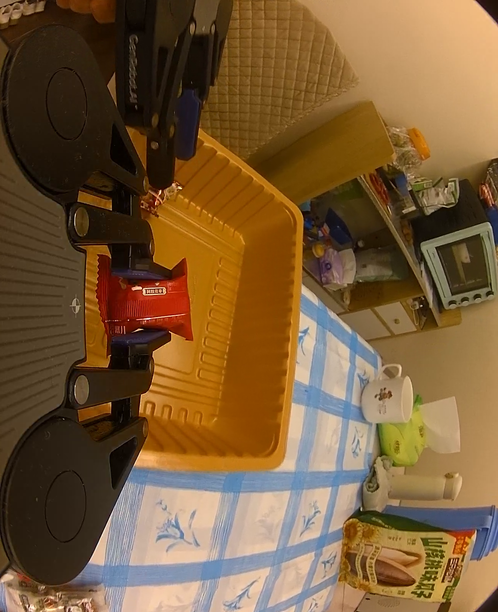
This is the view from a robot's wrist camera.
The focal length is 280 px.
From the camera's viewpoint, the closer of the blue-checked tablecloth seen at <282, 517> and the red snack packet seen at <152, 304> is the red snack packet.
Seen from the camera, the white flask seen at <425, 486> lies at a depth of 45.3 cm.
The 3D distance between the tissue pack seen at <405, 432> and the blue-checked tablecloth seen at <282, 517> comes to 33.1 cm.
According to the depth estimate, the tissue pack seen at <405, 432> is 45.8 cm from the camera.
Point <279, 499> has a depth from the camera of 29.0 cm.
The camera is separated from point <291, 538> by 28.7 cm.
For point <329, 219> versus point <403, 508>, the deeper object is point <329, 219>.
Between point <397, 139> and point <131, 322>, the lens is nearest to point <131, 322>.
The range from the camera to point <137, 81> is 9.2 cm.
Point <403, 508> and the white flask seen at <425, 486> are 7.8 cm apart.
